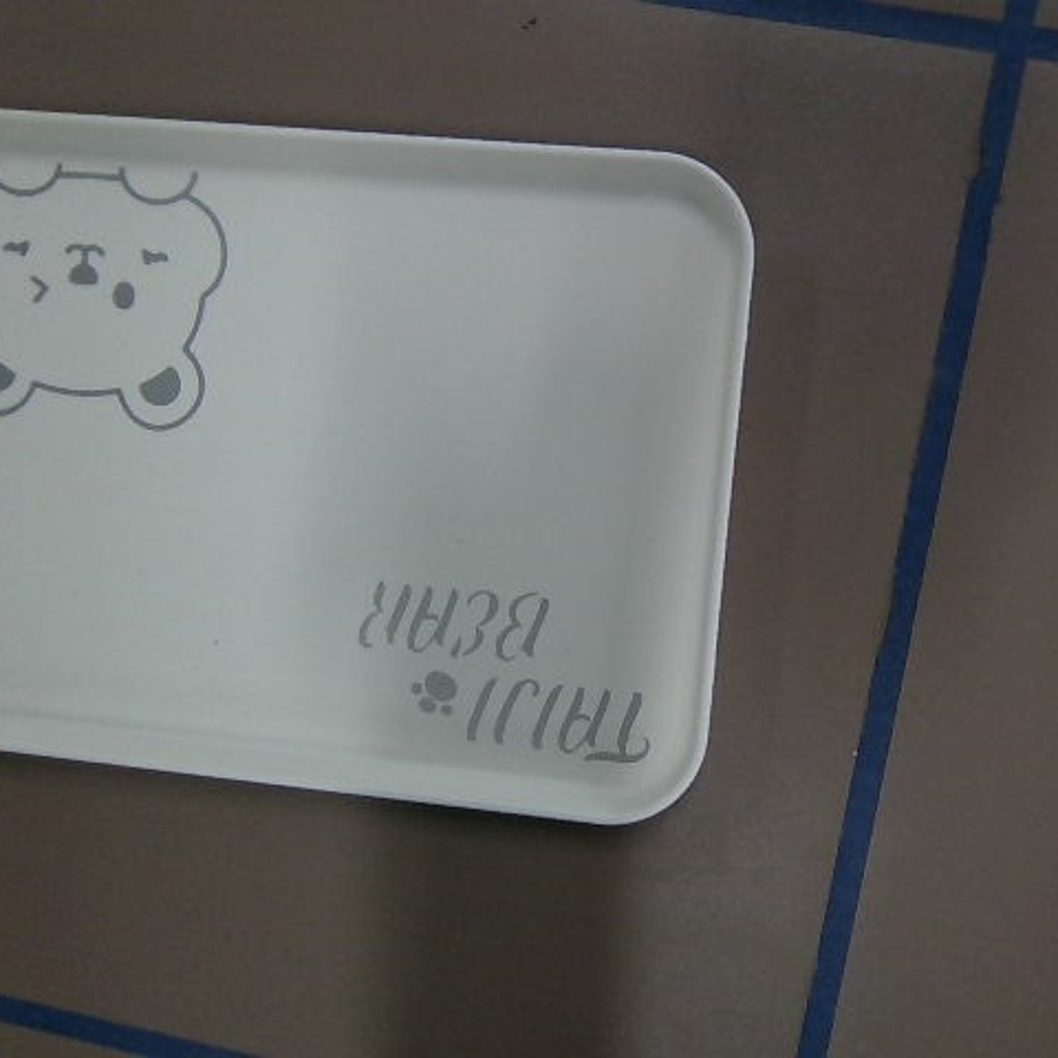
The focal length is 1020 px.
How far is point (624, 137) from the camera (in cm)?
34.2
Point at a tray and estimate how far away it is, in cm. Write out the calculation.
Location: (336, 430)
Endpoints: (306, 786), (347, 132)
Span in pixels = sqrt((347 - 306)^2 + (786 - 132)^2) = 655 px
Physical span: about 22.5 cm
Depth = focal length * physical span / span in pixels = 1020 * 22.5 / 655 = 35.0 cm
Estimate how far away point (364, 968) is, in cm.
36.2
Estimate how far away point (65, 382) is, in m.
0.361
